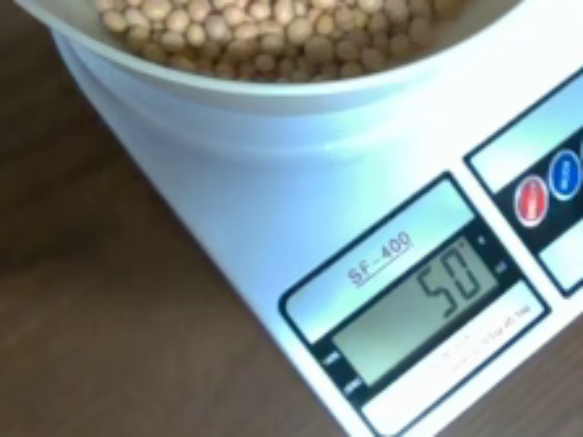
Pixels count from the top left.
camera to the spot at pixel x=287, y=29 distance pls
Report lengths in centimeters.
24.3 centimeters

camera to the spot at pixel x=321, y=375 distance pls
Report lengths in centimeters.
25.1 centimeters

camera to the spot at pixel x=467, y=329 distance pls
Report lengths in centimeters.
25.5 centimeters

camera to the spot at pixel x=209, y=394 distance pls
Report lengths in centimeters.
26.7 centimeters

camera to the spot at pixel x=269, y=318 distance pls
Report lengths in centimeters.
25.2 centimeters

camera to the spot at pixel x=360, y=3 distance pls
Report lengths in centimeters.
24.6 centimeters

